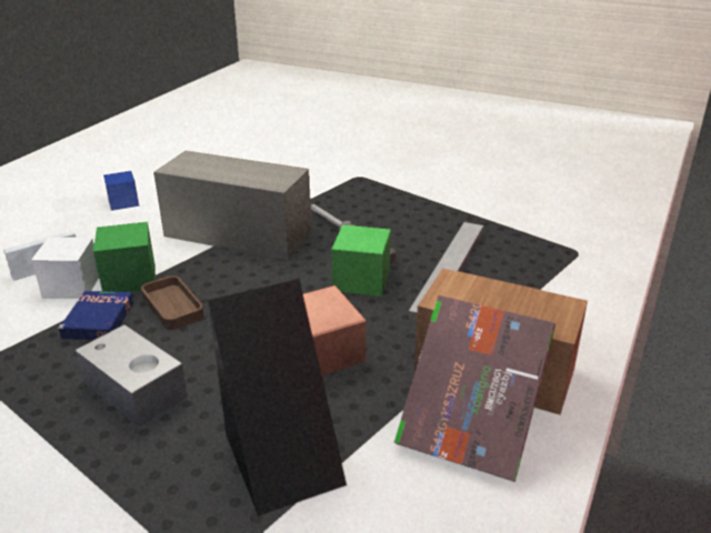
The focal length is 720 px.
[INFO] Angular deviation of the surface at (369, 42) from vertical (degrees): 0
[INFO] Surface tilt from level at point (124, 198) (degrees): 90
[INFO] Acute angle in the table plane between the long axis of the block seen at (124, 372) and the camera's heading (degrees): 49
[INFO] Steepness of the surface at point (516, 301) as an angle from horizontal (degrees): 0
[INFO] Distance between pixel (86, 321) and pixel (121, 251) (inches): 3
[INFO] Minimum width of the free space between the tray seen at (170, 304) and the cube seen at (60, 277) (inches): 2
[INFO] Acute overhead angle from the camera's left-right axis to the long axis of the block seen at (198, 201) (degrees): 20
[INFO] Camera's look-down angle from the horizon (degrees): 31
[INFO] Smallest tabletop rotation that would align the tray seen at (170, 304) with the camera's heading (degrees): 33
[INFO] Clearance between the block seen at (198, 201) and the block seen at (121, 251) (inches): 2
